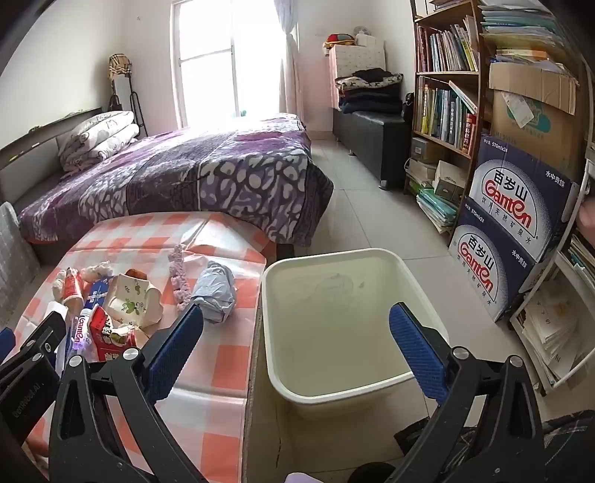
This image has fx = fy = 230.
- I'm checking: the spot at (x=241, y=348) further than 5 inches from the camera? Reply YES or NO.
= YES.
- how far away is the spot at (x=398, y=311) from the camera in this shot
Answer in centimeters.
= 9.6
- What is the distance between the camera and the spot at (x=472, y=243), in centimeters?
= 59.8
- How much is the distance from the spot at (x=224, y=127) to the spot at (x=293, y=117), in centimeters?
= 51.6
